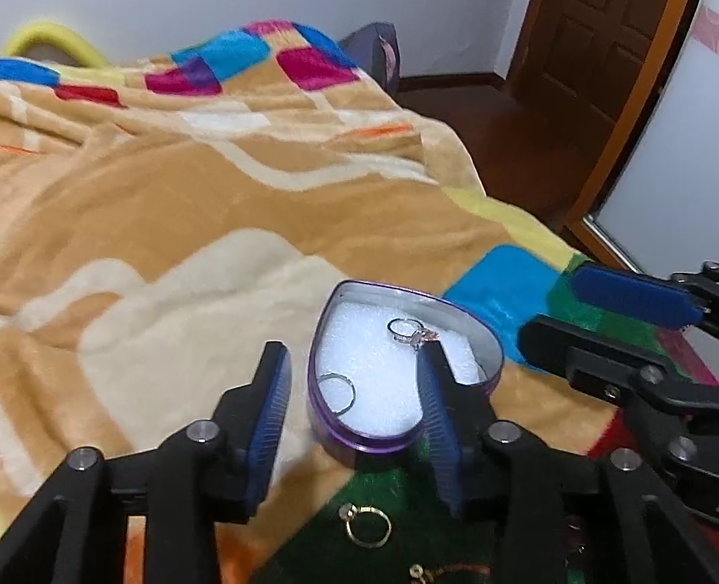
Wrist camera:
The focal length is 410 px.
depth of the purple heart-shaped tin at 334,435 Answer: 17.4 cm.
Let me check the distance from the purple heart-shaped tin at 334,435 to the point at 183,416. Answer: 8.0 cm.
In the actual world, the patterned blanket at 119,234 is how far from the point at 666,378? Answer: 28.9 cm.
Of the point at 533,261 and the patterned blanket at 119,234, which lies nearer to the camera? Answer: The patterned blanket at 119,234.
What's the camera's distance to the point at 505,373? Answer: 23.0 cm.
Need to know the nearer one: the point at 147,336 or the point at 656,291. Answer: The point at 656,291.
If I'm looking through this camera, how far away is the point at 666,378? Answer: 9.1 cm.
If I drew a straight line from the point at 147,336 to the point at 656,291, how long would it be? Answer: 25.3 cm.
